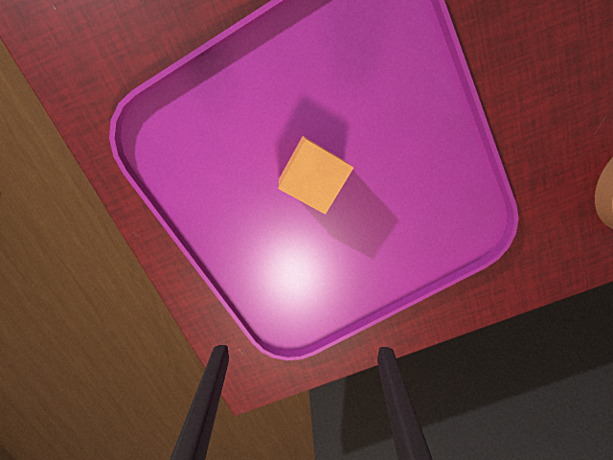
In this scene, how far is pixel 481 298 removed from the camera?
13.06 inches

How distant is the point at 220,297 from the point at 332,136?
168mm

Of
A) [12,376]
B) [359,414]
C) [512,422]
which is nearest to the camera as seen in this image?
[512,422]

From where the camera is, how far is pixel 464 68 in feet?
0.821

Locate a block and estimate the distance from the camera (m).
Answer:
[314,175], 0.239 m

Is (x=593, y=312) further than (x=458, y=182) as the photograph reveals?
Yes

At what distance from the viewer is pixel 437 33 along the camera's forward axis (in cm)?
25.0

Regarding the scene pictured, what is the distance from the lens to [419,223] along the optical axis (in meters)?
0.299

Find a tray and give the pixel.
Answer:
[356,108]

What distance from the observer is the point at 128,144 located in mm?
262

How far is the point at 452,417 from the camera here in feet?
1.960

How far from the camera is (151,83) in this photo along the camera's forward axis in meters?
0.240

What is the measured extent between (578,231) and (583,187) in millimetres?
42

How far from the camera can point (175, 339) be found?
4.580 feet

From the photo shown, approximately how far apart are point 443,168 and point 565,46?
12.6cm

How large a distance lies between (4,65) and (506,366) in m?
1.575

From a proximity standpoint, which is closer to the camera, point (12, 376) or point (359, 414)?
point (359, 414)

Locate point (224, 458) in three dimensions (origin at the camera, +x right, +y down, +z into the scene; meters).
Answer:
(-0.395, 1.102, 1.627)

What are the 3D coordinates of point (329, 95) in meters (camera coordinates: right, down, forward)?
(0.018, -0.104, 0.260)
